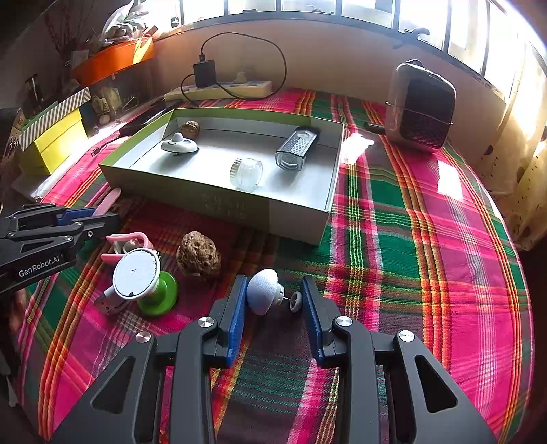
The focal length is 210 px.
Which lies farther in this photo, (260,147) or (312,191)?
(260,147)

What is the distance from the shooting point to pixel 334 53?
13.77 inches

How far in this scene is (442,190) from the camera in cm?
20.0

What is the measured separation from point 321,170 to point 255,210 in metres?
0.098

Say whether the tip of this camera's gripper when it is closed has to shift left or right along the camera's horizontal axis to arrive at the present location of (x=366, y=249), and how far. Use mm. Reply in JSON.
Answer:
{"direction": "right", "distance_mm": 69}

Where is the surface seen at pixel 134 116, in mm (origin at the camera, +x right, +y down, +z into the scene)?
(-348, -282, 386)

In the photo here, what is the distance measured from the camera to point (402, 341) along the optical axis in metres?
0.061

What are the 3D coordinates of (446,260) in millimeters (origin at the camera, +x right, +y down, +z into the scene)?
(153, 28, 137)

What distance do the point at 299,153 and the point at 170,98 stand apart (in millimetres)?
424

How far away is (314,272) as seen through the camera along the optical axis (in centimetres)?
13.5

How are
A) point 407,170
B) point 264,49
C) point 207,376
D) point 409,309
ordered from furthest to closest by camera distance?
1. point 264,49
2. point 407,170
3. point 409,309
4. point 207,376

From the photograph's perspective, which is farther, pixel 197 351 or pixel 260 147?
pixel 260 147

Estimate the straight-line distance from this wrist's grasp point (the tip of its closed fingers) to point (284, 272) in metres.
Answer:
0.012

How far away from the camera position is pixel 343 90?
1.373 ft

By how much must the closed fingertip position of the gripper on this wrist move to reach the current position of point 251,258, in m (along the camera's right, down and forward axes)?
(-0.016, -0.017, 0.012)

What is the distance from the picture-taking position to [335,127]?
0.212 m

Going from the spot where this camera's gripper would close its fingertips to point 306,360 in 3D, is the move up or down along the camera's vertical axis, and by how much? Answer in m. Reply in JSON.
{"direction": "down", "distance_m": 0.037}

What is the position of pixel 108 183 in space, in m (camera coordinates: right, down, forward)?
(-0.191, -0.053, 0.185)

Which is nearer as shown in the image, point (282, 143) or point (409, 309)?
point (409, 309)

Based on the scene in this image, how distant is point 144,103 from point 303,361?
0.693 meters

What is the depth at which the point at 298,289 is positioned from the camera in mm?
127

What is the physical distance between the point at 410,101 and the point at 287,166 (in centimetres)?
20.8

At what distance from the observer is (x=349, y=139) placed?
0.848ft

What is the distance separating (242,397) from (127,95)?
68.4 centimetres

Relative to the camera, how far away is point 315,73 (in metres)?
0.404

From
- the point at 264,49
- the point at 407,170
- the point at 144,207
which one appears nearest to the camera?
the point at 144,207

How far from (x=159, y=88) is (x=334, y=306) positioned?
73.7 centimetres
